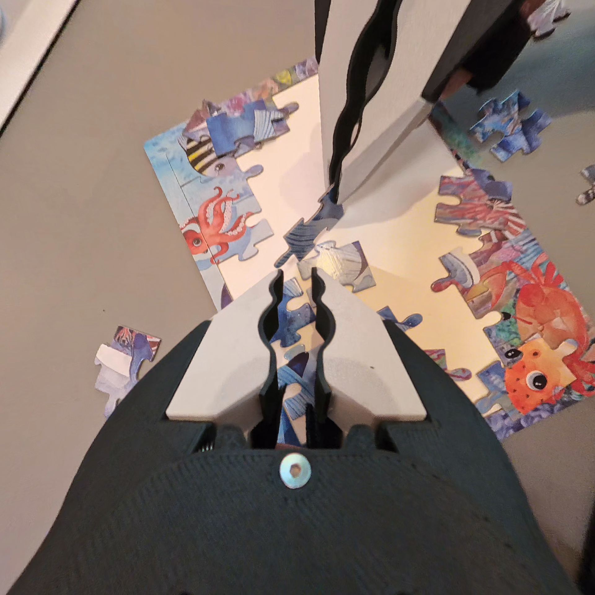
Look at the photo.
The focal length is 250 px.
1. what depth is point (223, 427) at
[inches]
That's 2.4 in.
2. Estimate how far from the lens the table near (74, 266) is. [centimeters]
Maybe 18.9 cm.
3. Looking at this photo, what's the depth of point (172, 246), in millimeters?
It's roughly 186 mm from the lens.
